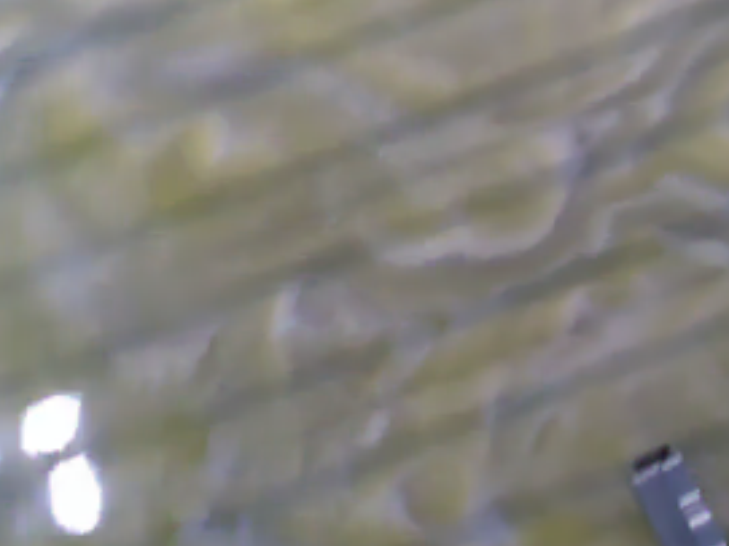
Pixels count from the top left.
### how far apart the surface at (477,509) and the surface at (95,498)
Give it in centimetres. Round it.
16

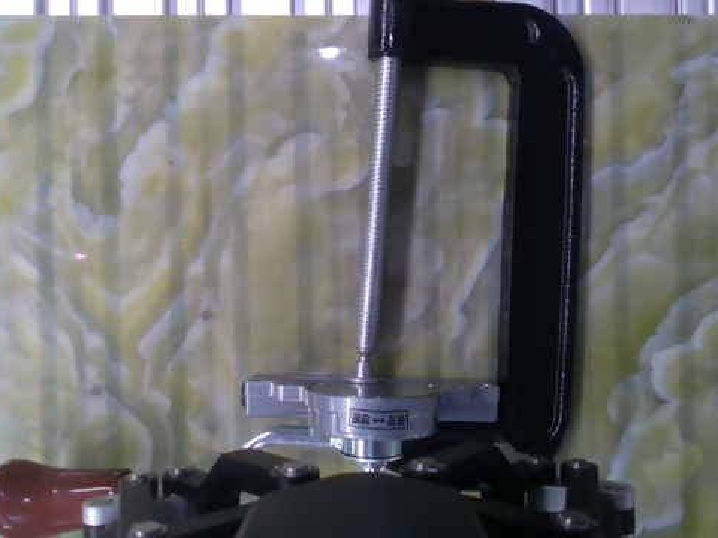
### how far apart the surface at (679,177) and the surface at (476,27)
Give it in centimetres. Round it.
16

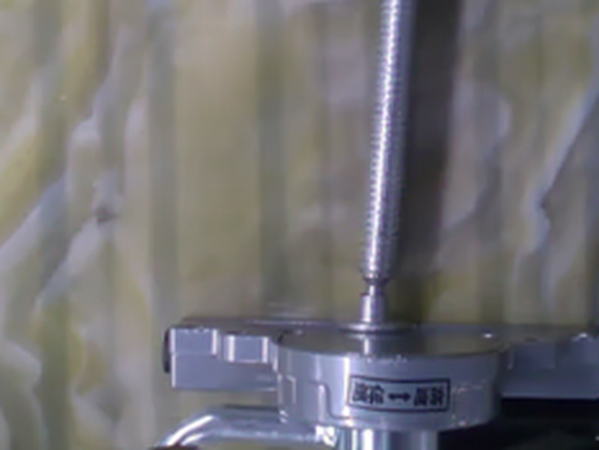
### how far apart the surface at (201,86) and the surface at (335,3)
Give it in centimetres. Round it.
6

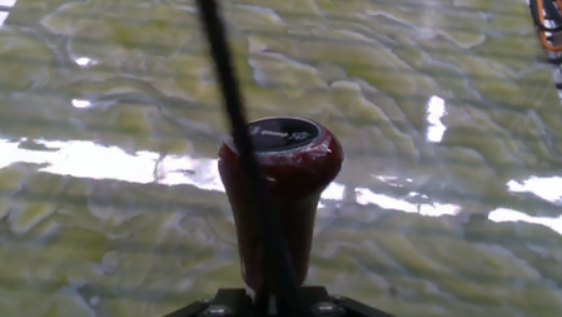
### how far apart the surface at (147,248) and the surface at (480,307)
Give it in centimetres. Round it.
27

